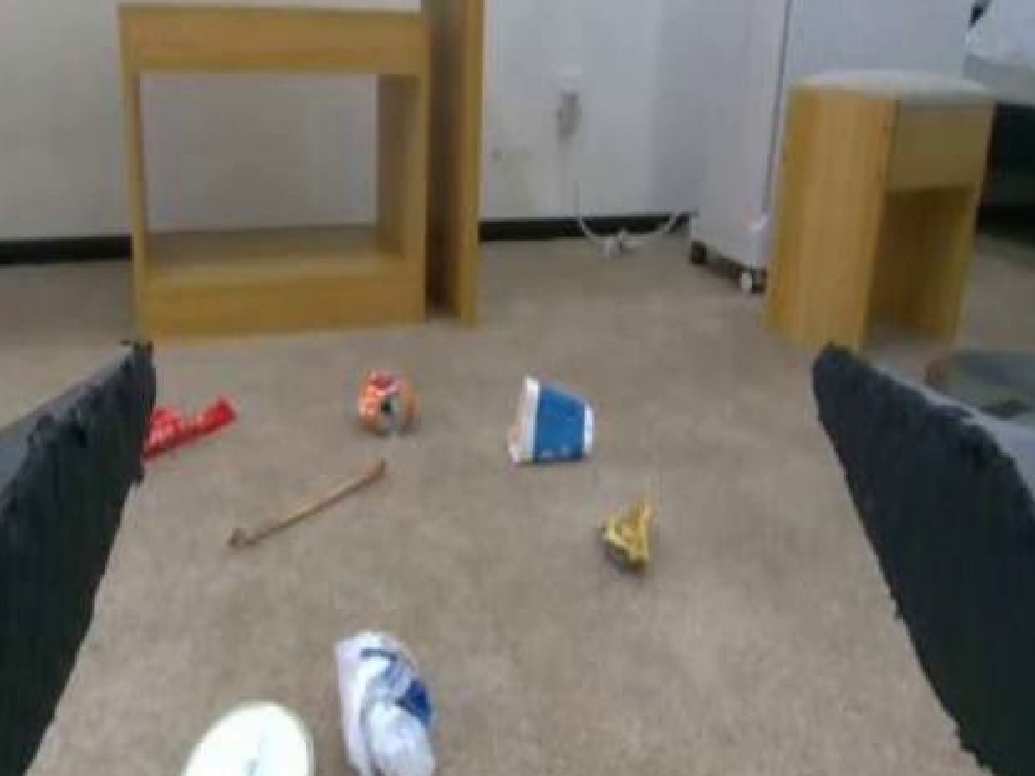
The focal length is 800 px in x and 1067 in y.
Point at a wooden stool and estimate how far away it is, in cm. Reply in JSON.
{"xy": [887, 149], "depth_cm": 148.3}
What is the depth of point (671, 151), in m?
2.46
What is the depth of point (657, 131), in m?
2.43
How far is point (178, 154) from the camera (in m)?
2.08
